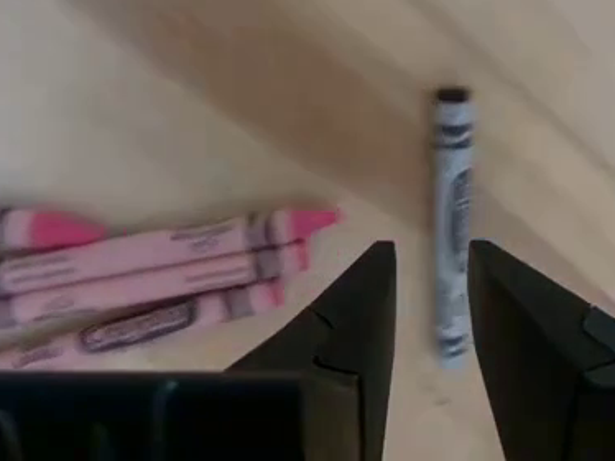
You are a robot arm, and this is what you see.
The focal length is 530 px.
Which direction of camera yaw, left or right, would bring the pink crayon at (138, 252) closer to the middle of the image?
left
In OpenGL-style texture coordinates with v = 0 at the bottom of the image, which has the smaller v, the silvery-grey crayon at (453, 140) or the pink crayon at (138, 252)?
the pink crayon
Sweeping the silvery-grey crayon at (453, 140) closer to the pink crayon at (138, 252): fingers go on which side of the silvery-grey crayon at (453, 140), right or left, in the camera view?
right
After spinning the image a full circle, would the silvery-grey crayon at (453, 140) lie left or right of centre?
right
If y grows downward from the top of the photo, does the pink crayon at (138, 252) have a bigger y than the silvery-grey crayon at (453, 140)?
yes
